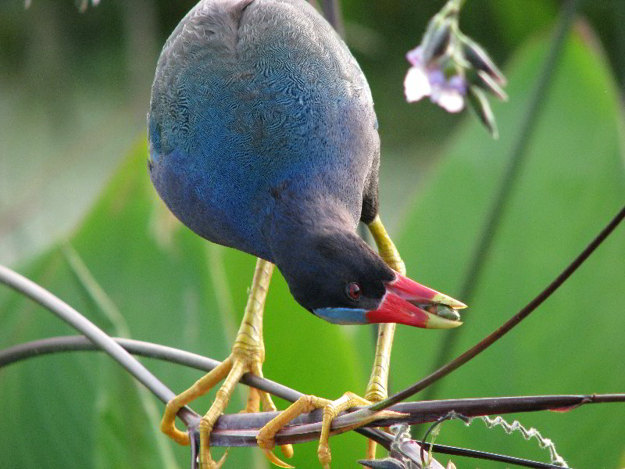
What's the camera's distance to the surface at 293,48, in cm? 41.0 centimeters
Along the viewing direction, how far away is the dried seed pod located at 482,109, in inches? 17.4 inches
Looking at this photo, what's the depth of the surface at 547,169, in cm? 57.8 centimeters
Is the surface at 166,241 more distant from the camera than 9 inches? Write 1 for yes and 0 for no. 1
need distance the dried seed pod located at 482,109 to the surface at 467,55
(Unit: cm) 1.8 centimeters
